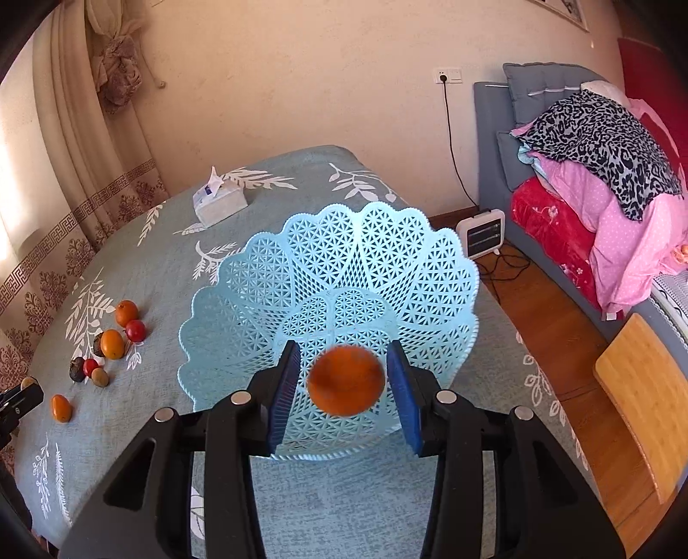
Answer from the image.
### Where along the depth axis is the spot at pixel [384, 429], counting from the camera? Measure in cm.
10.7 cm

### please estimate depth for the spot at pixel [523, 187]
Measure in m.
1.050 m

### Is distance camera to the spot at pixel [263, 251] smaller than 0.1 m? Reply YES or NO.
NO

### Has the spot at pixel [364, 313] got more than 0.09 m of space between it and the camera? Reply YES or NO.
YES

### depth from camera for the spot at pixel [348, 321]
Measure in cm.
21.3 cm

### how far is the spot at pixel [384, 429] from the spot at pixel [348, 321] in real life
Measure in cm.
11.2 cm

